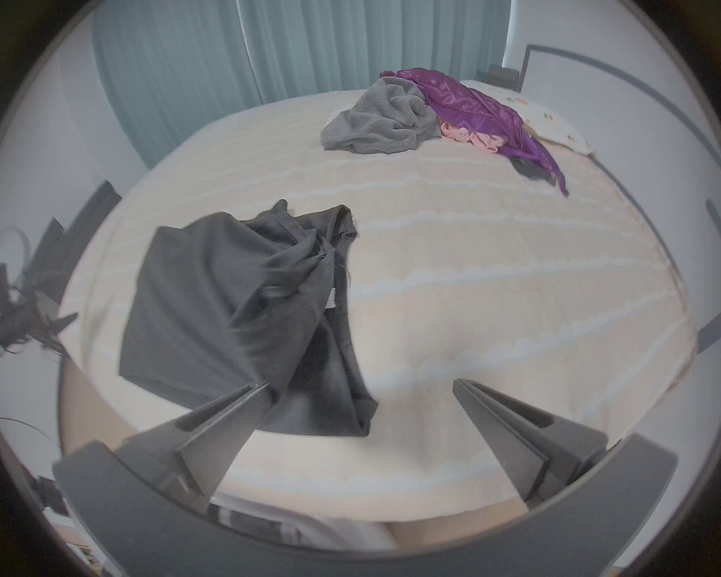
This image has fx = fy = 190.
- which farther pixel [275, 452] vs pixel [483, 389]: pixel [275, 452]
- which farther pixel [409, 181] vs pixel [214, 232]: pixel [409, 181]
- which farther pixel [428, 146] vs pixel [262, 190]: pixel [428, 146]
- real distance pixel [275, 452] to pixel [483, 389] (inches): 5.6
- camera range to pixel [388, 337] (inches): 5.8
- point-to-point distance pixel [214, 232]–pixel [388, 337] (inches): 8.8
